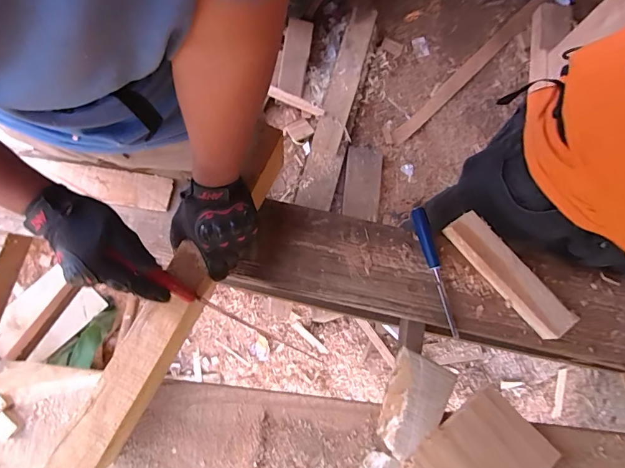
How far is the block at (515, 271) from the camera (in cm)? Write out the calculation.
Edge pixels: (454, 220), (565, 334)
True size ≈ 26.2 cm
Apparent size = √((565 - 454)² + (334 - 220)²) = 159 px
Focal length ≈ 390 px
Distance from the camera = focal length · true size / apparent size = 390 · 26.2 / 159 = 64.3 cm
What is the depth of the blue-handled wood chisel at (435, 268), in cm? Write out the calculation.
Edge pixels: (415, 207), (455, 339)
True size ≈ 23.5 cm
Apparent size = √((455 - 415)² + (339 - 207)²) = 138 px
Distance from the camera = focal length · true size / apparent size = 390 · 23.5 / 138 = 66.4 cm
